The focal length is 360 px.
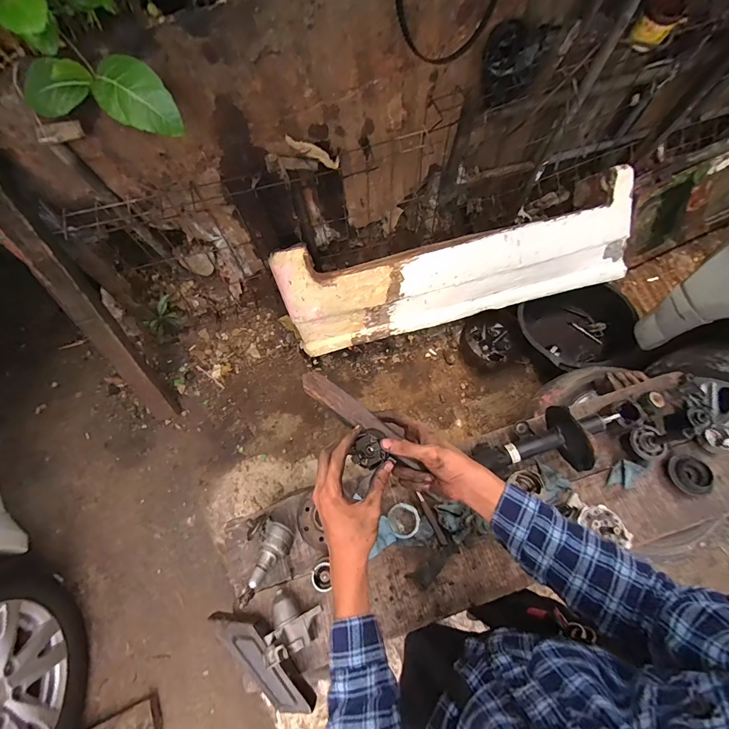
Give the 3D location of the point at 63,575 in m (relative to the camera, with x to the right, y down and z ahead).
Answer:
(-1.006, 0.704, 1.208)

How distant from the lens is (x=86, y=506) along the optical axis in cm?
129.8

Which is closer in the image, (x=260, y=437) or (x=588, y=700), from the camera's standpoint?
(x=588, y=700)

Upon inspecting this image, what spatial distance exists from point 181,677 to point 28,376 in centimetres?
129.4

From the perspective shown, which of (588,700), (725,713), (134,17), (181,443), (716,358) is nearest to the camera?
(725,713)

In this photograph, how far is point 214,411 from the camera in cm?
146.1

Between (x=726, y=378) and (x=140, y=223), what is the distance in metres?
1.850

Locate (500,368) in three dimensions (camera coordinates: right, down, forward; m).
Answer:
(0.573, 0.017, 1.525)

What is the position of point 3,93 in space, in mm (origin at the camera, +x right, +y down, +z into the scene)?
(-719, -539, 720)

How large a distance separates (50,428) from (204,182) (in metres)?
1.193

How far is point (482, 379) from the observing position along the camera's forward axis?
152.7 cm

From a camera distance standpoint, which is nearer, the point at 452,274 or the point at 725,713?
the point at 725,713

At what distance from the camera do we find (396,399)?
1.498 meters

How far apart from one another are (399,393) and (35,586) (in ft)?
4.217

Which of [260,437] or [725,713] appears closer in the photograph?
[725,713]

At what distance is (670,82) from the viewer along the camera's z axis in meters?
1.259

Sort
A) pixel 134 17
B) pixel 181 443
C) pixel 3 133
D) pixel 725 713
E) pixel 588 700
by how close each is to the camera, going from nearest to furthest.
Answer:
pixel 725 713, pixel 588 700, pixel 134 17, pixel 3 133, pixel 181 443

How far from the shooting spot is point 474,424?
146.6 cm

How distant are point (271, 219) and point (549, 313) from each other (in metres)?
1.249

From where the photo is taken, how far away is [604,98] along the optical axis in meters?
1.323

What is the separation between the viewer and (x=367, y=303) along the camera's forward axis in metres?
1.328

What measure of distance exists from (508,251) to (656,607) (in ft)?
3.981

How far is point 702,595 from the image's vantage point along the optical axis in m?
0.329
